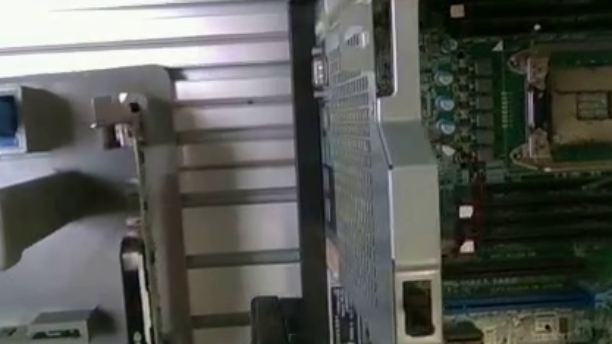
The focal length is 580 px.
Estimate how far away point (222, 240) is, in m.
0.37
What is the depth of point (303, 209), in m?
0.35
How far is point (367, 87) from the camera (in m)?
0.22
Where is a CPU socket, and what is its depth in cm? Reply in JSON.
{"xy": [593, 108], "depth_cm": 34.7}
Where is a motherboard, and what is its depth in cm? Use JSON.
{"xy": [564, 59], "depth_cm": 34.6}
